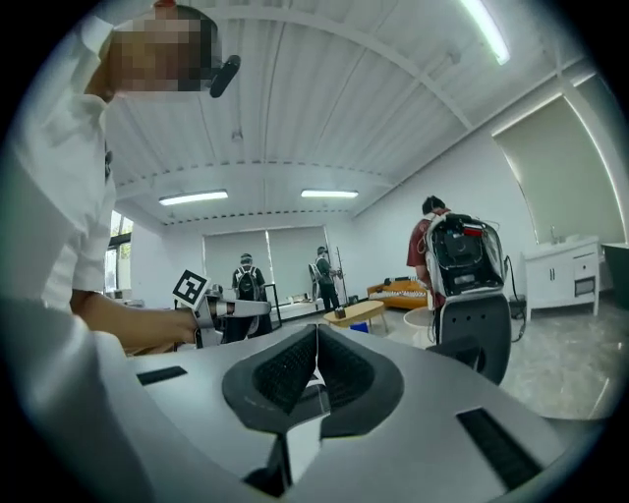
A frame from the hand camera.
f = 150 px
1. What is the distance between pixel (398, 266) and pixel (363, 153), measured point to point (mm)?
Roughly 2621 mm.
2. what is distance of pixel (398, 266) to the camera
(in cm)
About 333.4 cm from the camera.
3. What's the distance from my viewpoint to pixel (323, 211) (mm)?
Close to 4507 mm.
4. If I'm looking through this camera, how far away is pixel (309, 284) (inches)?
The camera is 164.1 in from pixel (309, 284).
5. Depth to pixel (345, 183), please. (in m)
Pixel (345, 183) sits about 2.992 m away.
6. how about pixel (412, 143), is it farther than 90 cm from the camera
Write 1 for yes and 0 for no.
1
